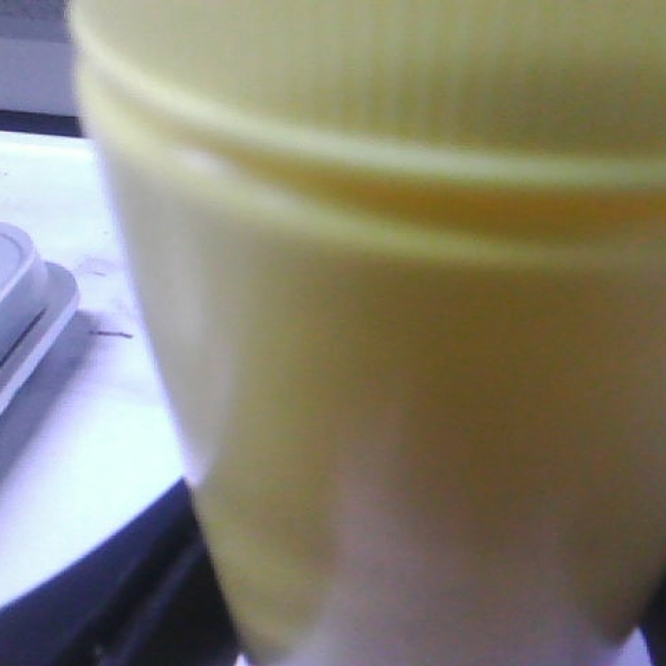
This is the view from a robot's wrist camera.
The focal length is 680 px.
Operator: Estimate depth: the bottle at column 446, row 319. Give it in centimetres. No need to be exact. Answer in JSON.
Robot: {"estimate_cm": 8}
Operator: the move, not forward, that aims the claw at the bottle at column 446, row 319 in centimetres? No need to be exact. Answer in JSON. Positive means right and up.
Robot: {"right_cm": 0, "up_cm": 4}
